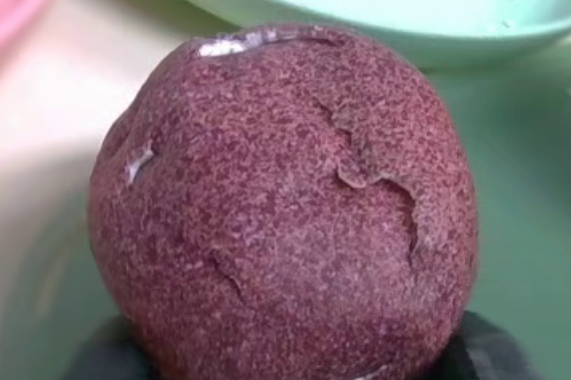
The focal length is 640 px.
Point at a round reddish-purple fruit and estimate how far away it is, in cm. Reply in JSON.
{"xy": [283, 214], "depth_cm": 7.0}
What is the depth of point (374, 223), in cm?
7.1
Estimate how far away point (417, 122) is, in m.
0.077
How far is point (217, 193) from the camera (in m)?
0.071
